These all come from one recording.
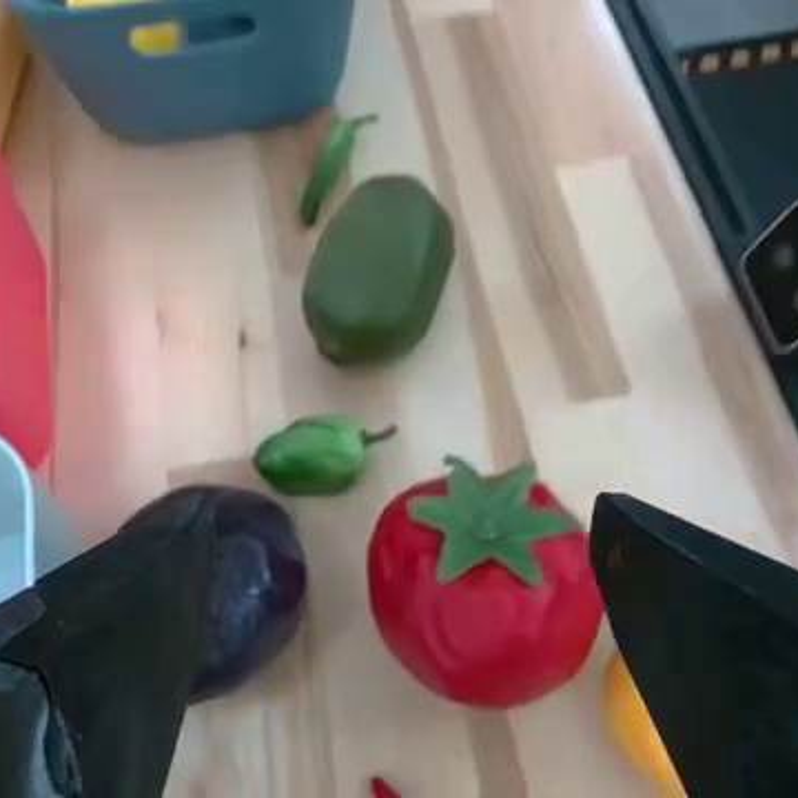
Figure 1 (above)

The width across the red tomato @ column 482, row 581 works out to 6.3 centimetres.
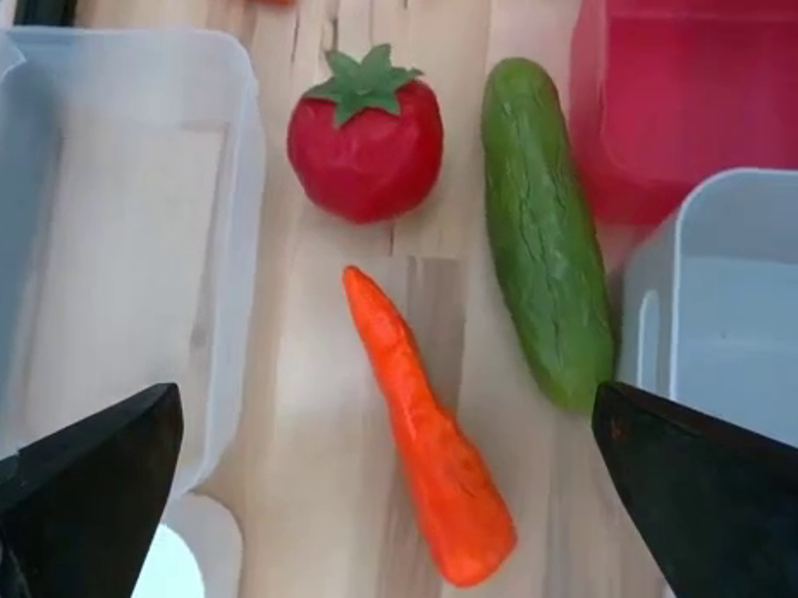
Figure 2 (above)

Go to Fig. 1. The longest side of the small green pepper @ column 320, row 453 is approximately 3.9 centimetres.
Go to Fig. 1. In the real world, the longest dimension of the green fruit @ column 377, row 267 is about 7.3 centimetres.
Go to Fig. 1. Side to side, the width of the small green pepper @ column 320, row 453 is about 2.8 centimetres.
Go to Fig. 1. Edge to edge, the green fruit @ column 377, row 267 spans 4.7 centimetres.
